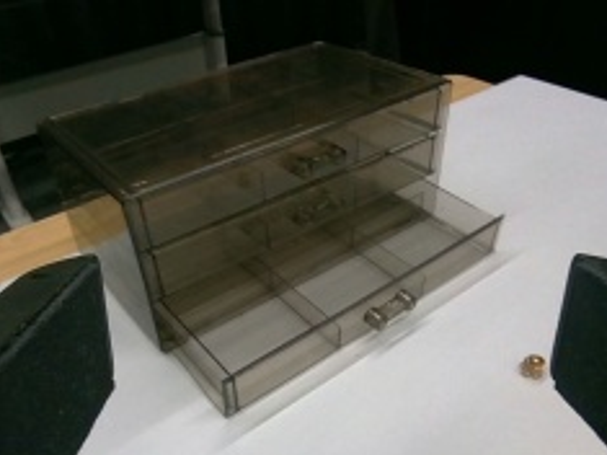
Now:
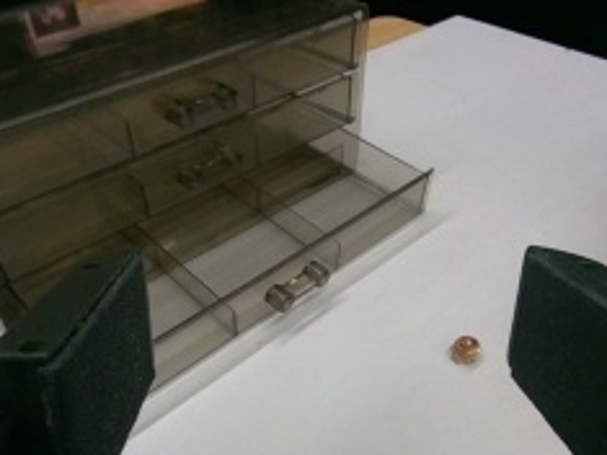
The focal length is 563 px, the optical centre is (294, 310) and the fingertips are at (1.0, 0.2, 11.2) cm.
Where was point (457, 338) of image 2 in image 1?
[525, 356]
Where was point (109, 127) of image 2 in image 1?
[250, 179]
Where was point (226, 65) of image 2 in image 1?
[338, 130]
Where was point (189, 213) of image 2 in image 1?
[296, 247]
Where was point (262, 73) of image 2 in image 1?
[364, 135]
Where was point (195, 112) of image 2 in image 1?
[313, 167]
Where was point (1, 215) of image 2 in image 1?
[166, 245]
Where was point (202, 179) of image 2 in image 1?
[314, 220]
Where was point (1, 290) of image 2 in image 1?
[157, 304]
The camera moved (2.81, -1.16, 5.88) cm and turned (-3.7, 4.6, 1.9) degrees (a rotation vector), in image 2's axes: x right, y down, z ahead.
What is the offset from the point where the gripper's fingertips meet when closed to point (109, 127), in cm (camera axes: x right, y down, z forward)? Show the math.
Match in image 1: (250, 179)
Lens distortion: small
With the camera's turn undone = (250, 179) rotated by (3.7, -4.6, -1.9) degrees = (198, 141)
Parallax in x = 198 − 109 = 89 px
Pixels from centre = 198 − 294 = -96 px
Depth = (focal length × move right − pixels from centre × move ahead) ÷ parallax = (563 × 2.81 − (-96) × 5.88) ÷ 89 = (1582.03 − (-564.48)) ÷ 89 = 2146.51 ÷ 89 = 24.1 cm
Right of the camera = (x − centre x) × depth ÷ focal length = (109 − 294) × 24.1 ÷ 563 = -7.9 cm
Down from the camera = (y − centre y) × depth ÷ focal length = (127 − 310) × 24.1 ÷ 563 = -7.8 cm
From the fingertips = (right, down, depth) − fingertips = (-7.9, -7.8, 24.1) − (1.0, 0.2, 11.2) = (-8.9, -8.0, 12.9) cm
Between the fingers? no
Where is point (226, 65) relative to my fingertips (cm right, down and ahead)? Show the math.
Match in image 1: (338, 130)
Lens distortion: small
With the camera's turn undone = (338, 130) rotated by (3.7, -4.6, -1.9) degrees = (286, 89)
Parallax in x = 286 − 226 = 60 px
Pixels from centre = 286 − 294 = -8 px
Depth = (focal length × move right − pixels from centre × move ahead) ÷ parallax = (563 × 2.81 − (-8) × 5.88) ÷ 60 = (1582.03 − (-47.04)) ÷ 60 = 1629.07 ÷ 60 = 27.2 cm
Right of the camera = (x − centre x) × depth ÷ focal length = (226 − 294) × 27.2 ÷ 563 = -3.3 cm
Down from the camera = (y − centre y) × depth ÷ focal length = (65 − 310) × 27.2 ÷ 563 = -11.8 cm
From the fingertips = (right, down, depth) − fingertips = (-3.3, -11.8, 27.2) − (1.0, 0.2, 11.2) = (-4.3, -12.0, 16.0) cm
Between the fingers? no
